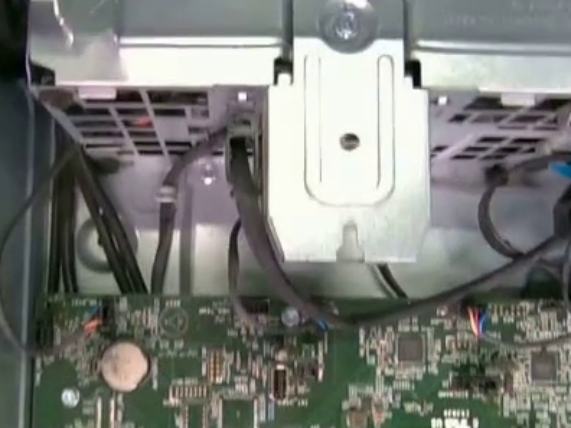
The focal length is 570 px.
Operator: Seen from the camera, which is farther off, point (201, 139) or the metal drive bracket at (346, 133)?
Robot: Point (201, 139).
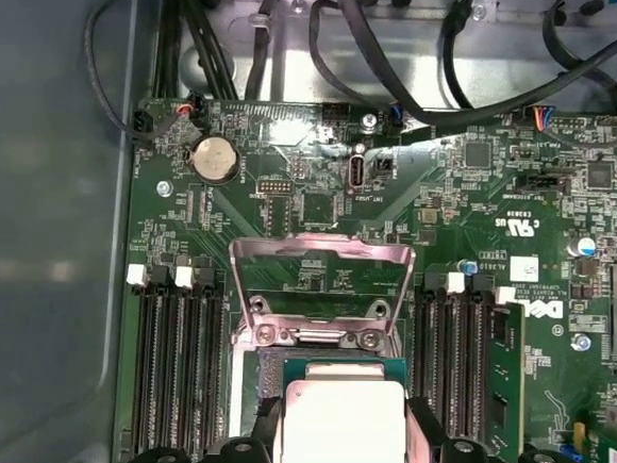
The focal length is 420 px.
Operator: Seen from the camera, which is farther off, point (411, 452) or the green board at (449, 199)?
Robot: The green board at (449, 199).
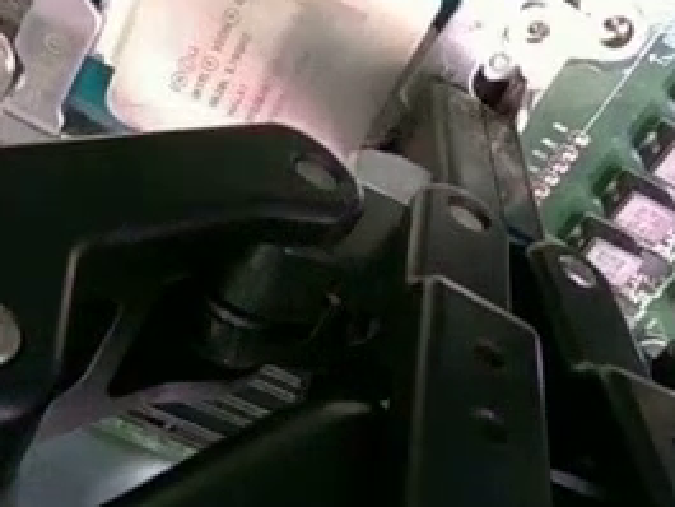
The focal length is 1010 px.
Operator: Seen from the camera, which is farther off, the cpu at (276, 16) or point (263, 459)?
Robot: The cpu at (276, 16).
